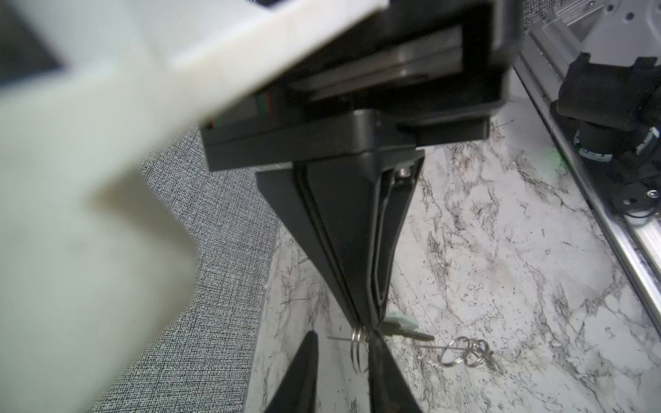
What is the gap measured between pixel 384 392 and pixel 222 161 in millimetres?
86

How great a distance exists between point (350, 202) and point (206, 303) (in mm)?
661

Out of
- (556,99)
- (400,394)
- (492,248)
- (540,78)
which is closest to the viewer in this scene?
(400,394)

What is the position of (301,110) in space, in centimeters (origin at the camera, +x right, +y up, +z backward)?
(-1.1, 2.8, -6.7)

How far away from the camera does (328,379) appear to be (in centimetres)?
44.6

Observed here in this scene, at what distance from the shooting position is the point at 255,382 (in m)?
0.561

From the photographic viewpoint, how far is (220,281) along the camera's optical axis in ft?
2.061

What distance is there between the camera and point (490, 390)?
30.3 centimetres

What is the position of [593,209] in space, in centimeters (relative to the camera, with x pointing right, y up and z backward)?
(34.5, 0.5, -31.3)

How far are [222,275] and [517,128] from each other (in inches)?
29.52

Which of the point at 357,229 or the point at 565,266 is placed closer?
the point at 357,229

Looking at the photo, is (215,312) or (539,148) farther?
(215,312)

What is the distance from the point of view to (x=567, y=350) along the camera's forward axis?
0.904 feet

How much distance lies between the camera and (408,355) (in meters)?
0.379

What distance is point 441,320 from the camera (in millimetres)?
370

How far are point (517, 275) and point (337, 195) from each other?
38.0cm

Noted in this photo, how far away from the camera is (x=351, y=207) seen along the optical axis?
6.8 centimetres

